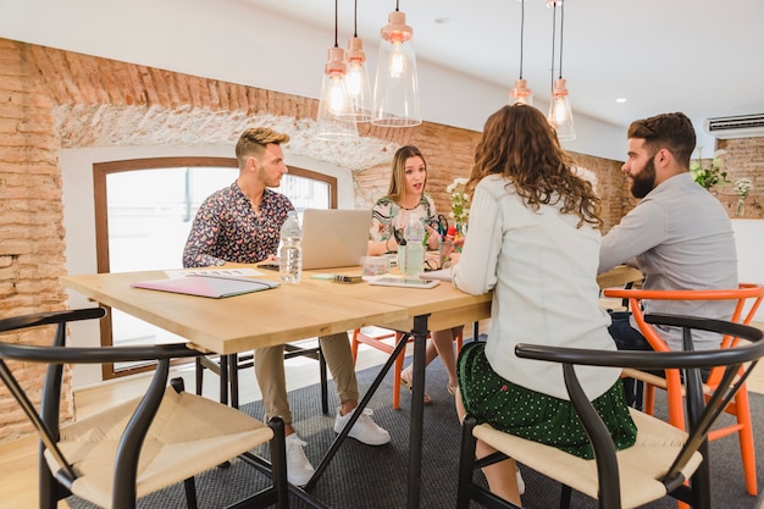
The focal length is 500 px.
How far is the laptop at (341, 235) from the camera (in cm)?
192.5
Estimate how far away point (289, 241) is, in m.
1.740
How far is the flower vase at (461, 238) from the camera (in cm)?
251.4
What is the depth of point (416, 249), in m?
1.807
